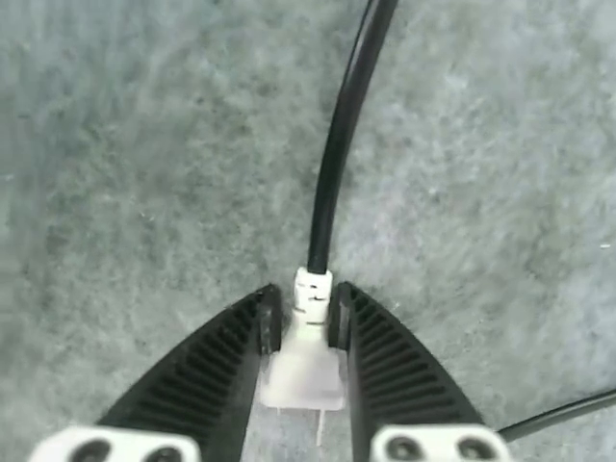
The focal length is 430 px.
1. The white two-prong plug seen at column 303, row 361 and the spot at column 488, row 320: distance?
0.054 m
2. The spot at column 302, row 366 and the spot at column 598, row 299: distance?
0.086 m
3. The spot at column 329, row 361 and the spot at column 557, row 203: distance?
0.073 m
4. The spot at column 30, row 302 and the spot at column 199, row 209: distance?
0.055 m
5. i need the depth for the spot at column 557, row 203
0.111 m
